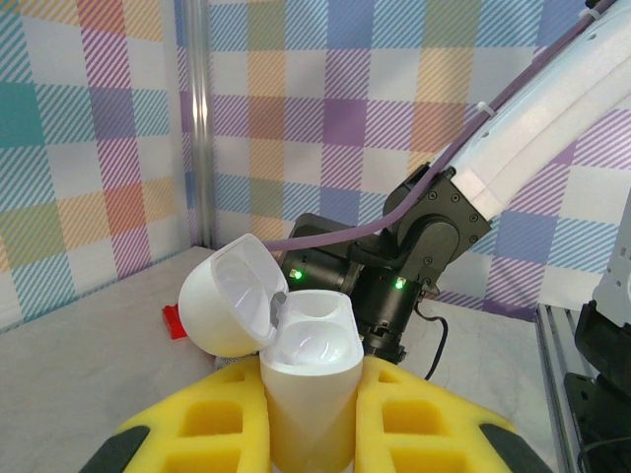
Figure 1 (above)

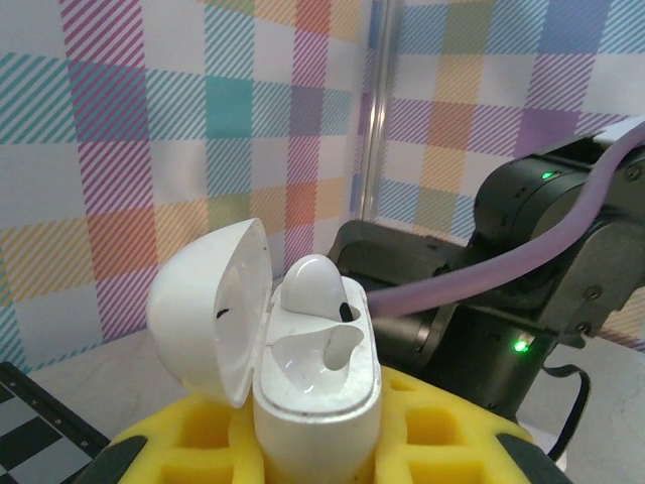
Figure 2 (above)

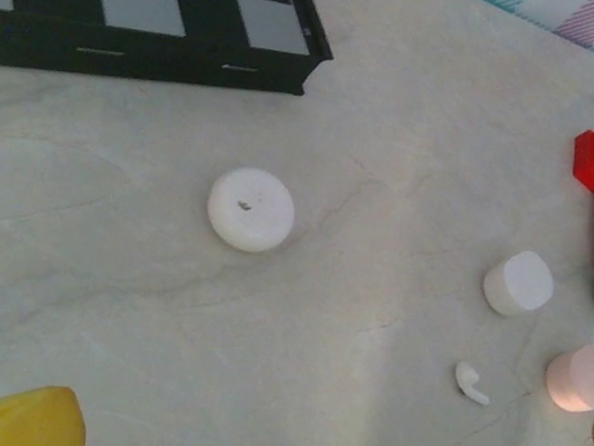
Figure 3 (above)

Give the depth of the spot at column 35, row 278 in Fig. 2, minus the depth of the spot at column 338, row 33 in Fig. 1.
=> -259 millimetres.
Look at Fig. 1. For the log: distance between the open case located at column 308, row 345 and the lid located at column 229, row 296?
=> Roughly 19 millimetres.
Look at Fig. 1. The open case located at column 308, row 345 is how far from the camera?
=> Roughly 79 millimetres.
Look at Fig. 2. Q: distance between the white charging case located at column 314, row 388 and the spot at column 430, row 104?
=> Roughly 847 millimetres.
